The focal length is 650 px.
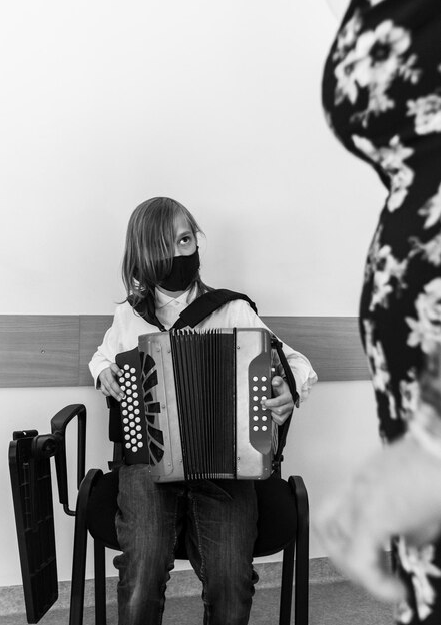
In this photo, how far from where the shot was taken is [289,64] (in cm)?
222

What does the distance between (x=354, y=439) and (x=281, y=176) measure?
96 cm

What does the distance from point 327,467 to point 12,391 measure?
1100mm

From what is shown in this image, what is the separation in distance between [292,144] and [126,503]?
4.38 feet

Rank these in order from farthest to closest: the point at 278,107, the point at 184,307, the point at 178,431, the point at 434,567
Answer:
the point at 278,107
the point at 184,307
the point at 178,431
the point at 434,567

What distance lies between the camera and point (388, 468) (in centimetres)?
42

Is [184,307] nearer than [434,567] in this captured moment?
No

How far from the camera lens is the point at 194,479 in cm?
153

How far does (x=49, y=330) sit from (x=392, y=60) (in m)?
1.66

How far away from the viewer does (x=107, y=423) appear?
2052 millimetres

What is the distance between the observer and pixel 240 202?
219 cm

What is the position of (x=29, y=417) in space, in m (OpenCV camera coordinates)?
(-0.59, 0.32, 2.01)

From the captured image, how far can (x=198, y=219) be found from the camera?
215 centimetres

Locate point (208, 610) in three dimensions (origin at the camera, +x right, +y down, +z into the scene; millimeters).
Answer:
(-27, 686, 1491)

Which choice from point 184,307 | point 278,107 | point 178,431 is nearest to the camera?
point 178,431

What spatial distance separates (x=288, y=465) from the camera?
223 centimetres

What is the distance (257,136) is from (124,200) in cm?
51

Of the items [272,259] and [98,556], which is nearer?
[98,556]

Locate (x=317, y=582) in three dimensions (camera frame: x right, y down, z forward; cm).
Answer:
(34, 95, 227)

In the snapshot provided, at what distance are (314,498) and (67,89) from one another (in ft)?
5.21

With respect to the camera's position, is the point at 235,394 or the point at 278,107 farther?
the point at 278,107

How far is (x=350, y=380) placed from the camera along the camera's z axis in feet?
7.52

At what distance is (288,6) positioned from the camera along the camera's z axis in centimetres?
222
